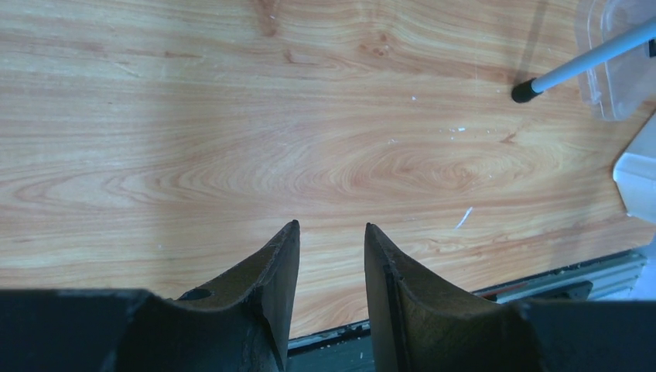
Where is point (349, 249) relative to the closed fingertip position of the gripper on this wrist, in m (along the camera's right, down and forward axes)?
(0.016, 0.040, 0.170)

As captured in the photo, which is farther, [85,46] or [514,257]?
[514,257]

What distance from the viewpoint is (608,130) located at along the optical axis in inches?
17.46

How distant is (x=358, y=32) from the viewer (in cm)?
24.7

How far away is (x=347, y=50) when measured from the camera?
0.816 ft

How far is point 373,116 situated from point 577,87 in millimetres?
276

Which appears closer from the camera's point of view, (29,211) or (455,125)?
(29,211)

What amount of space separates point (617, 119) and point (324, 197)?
43.2 centimetres

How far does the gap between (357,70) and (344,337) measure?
276 mm

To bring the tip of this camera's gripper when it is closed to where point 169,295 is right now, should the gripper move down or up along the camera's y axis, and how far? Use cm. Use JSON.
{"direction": "down", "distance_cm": 6.5}

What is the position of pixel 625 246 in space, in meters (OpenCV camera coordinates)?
(0.535, 0.104, 0.607)

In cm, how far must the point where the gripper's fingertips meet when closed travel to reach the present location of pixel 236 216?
13.1

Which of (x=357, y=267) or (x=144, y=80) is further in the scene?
(x=357, y=267)

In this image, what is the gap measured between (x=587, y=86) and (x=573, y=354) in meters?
0.473

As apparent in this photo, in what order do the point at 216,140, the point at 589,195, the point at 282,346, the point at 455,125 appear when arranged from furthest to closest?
the point at 589,195
the point at 455,125
the point at 216,140
the point at 282,346

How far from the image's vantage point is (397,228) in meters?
0.337

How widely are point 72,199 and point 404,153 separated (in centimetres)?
25.2

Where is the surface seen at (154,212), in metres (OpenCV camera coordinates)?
(-0.124, 0.016, 0.230)

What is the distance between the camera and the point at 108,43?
0.612 feet

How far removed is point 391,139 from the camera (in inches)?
11.60

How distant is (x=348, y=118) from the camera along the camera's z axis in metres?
0.269

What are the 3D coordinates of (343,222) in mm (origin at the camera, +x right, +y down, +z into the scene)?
(8, 30, 304)

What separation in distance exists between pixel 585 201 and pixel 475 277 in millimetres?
215

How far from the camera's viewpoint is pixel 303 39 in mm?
232

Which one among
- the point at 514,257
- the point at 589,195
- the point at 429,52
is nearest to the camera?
the point at 429,52

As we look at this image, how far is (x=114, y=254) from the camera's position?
8.98 inches

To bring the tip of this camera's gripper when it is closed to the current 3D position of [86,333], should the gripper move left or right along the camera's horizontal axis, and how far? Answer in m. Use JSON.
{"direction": "left", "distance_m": 0.022}
